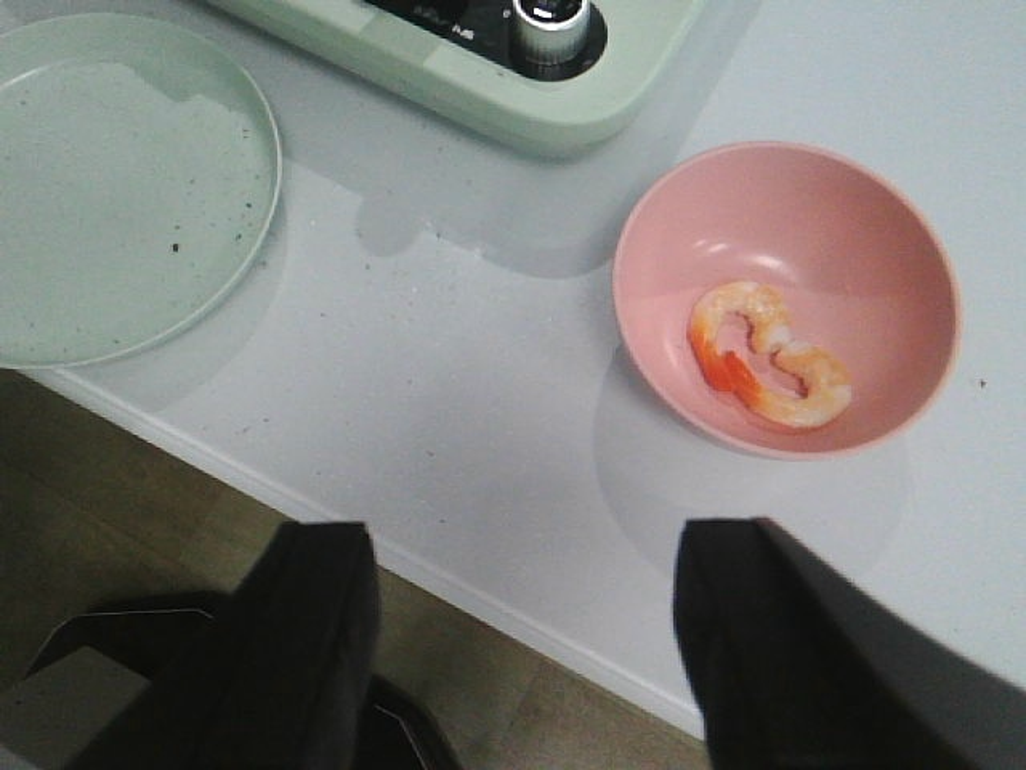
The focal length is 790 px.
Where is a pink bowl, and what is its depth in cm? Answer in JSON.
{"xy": [789, 217], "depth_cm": 34.9}
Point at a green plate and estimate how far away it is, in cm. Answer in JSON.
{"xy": [140, 148], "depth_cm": 38.3}
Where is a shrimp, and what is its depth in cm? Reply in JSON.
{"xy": [754, 300], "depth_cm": 35.5}
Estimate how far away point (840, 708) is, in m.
0.078
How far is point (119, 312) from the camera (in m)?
0.354
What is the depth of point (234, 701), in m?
0.076
